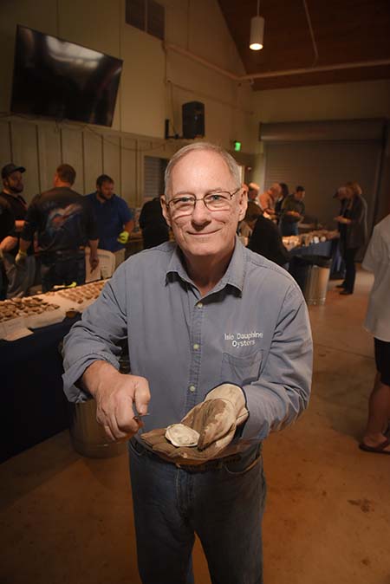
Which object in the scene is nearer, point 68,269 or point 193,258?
point 193,258

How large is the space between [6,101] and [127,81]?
264 cm

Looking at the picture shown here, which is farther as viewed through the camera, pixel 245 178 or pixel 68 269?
pixel 245 178

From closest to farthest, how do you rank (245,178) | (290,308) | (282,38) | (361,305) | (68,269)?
(290,308) → (68,269) → (361,305) → (282,38) → (245,178)

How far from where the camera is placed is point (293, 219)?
7250mm

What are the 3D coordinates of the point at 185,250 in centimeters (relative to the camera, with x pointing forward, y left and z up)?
(113, 3, 12)

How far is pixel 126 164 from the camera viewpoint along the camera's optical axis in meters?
7.45

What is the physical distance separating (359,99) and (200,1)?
13.9ft

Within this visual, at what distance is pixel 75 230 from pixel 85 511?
2.54 m

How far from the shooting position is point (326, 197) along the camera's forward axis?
10.2 m

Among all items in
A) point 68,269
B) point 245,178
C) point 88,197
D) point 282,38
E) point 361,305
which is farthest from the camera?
point 245,178

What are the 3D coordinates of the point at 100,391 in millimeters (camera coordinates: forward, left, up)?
(1025, 241, -252)

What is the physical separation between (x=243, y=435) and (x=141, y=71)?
25.8 ft

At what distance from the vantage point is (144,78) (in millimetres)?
7500

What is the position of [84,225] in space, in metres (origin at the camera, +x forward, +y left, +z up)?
(4.01, 1.10, 0.66)

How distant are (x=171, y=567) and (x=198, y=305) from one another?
35.6 inches

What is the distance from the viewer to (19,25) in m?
5.00

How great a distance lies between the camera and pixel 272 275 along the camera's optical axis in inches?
46.4

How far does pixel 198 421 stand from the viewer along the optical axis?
974 millimetres

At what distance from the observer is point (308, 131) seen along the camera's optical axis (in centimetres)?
997

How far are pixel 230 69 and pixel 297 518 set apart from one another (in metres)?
10.0

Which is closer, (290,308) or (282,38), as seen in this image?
(290,308)

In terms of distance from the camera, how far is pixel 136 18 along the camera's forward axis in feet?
23.0
